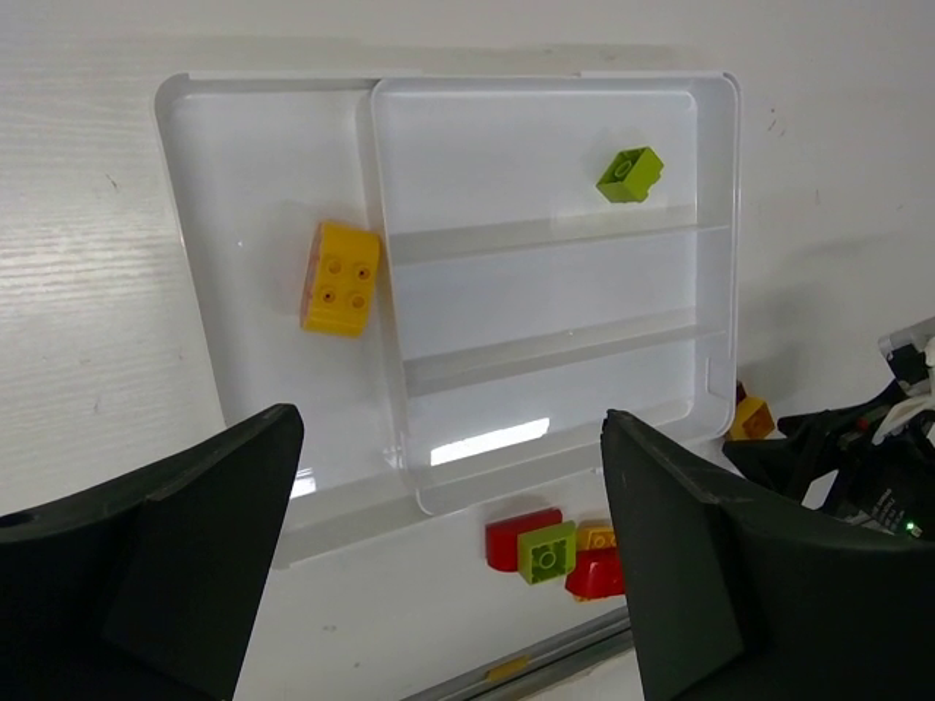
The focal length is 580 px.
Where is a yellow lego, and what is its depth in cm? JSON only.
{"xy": [345, 251], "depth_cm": 31.5}
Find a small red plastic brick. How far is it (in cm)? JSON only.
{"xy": [595, 577], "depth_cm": 44.2}
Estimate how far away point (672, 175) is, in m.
0.433
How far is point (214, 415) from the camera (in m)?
0.339
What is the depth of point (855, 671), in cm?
5.5
